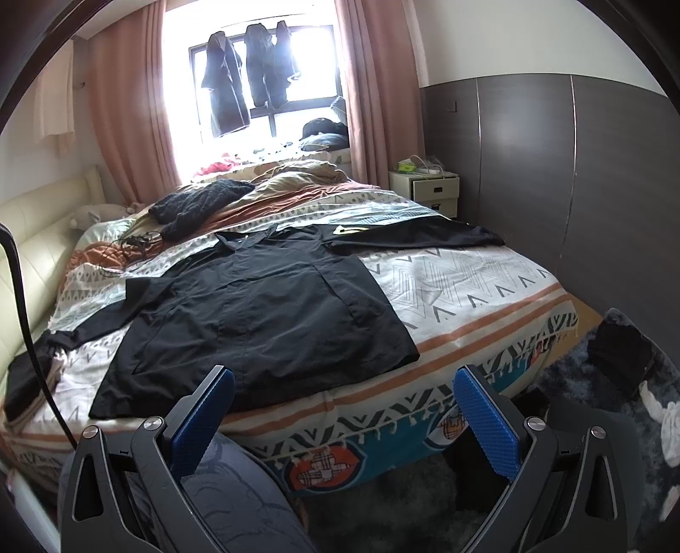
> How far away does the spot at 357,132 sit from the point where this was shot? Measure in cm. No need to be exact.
Its depth is about 158 cm.
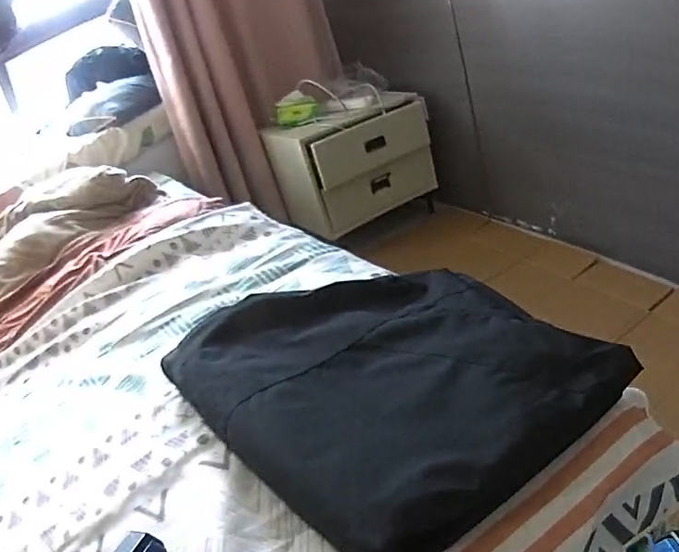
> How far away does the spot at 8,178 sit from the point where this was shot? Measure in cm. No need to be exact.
Its depth is about 175 cm.
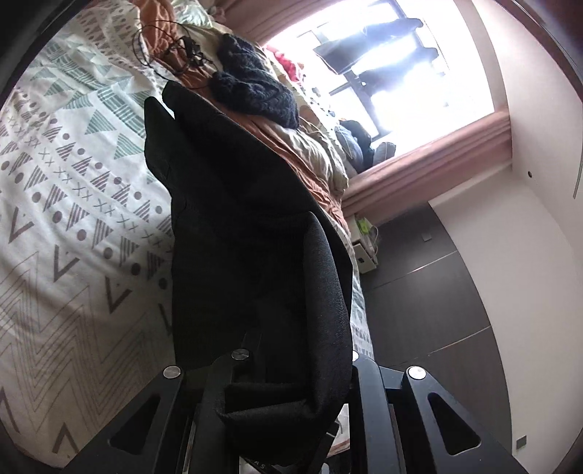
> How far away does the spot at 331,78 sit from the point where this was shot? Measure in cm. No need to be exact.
Its depth is about 180 cm.
